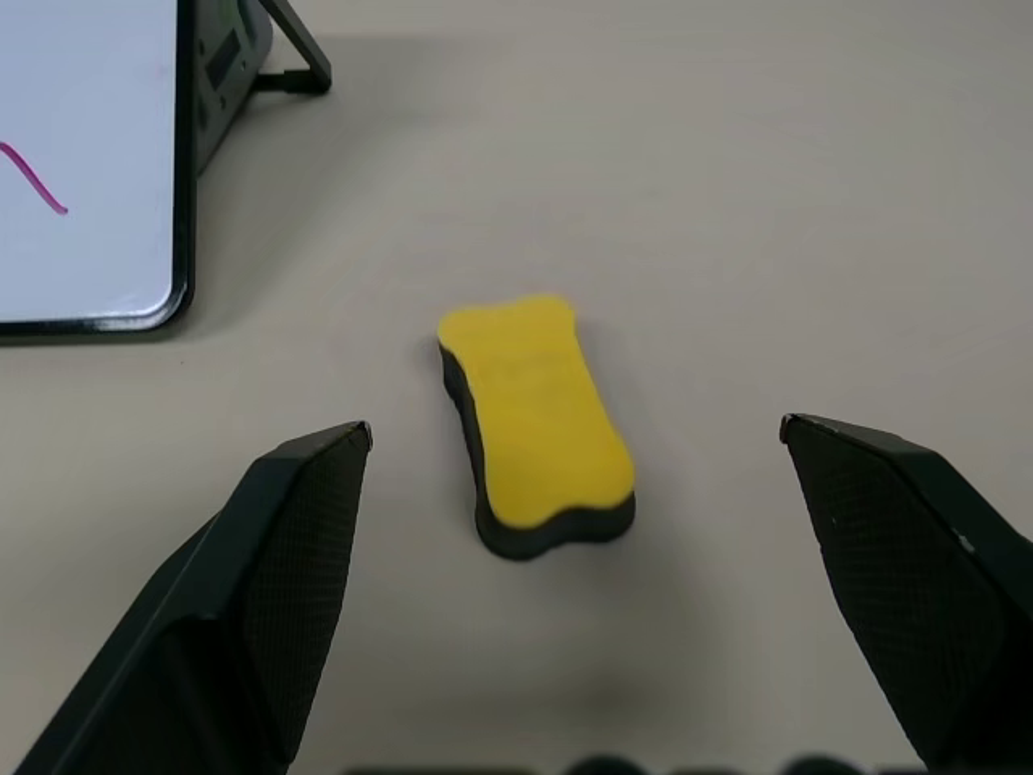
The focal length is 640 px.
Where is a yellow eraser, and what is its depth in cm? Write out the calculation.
Location: (554, 472)
Edge pixels: (465, 440), (604, 409)
Size in the image = √((604 − 465)² + (440 − 409)²) = 142 px
Physical size ≈ 3.7 cm
Depth = focal length × physical size / size in the image = 640 × 3.7 / 142 = 16.7 cm
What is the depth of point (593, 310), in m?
0.210
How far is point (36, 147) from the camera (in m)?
0.198
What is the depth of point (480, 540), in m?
0.160
